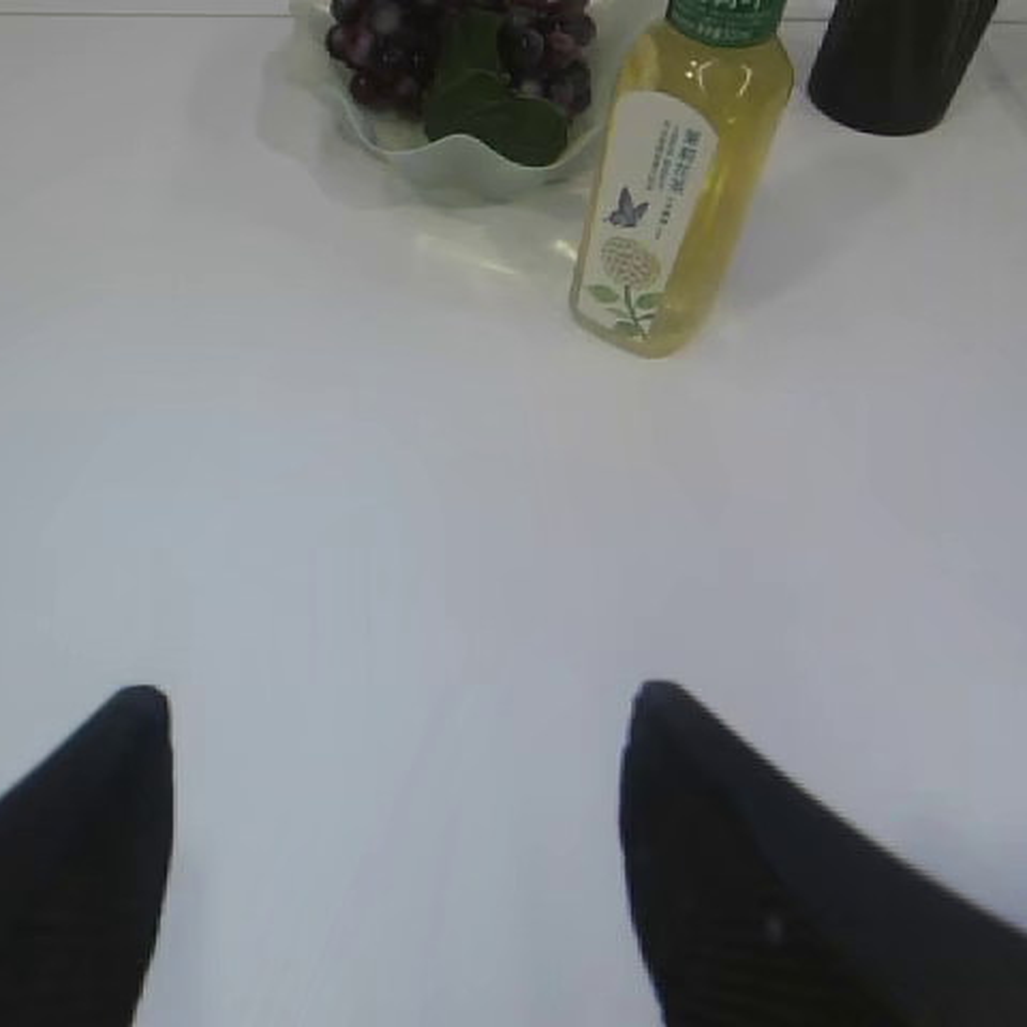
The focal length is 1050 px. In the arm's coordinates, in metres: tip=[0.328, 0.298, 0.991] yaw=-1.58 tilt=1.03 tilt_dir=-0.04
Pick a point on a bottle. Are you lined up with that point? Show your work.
Bottle: at (707, 80)
Going straight down, the gripper lands: below the image
Error right in the image ≈ 0.114 m
Error up in the image ≈ 0.287 m
Image right, in the arm's axes = (cos(yaw), sin(yaw)) = (cos(-1.58), sin(-1.58)) = (-0.009, -1.000)
Image up, in the arm's axes = (-sin(yaw), cos(yaw)) = (1.000, -0.009)
Move = error right * image right + error up * image up = 0.114 * (-0.009, -1.000) + 0.287 * (1.000, -0.009) = (0.286, -0.117) m
Target = tip + move = (0.328, 0.298) + (0.286, -0.117) = (0.614, 0.181) m
Length of the move = sqrt(0.286^2 + (-0.117)^2) = 0.309 m
Lined up (within 0.02 m)? 0.309 >= 0.02, so no
